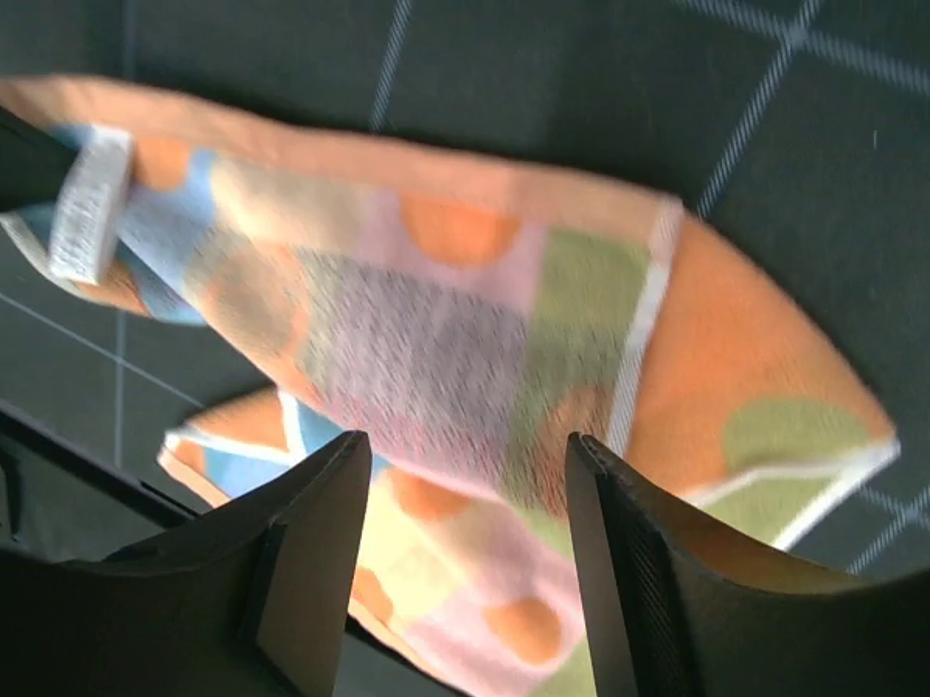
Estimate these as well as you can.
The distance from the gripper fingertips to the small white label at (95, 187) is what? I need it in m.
Around 0.160 m.
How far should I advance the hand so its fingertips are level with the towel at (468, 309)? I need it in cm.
Around 5.5 cm.
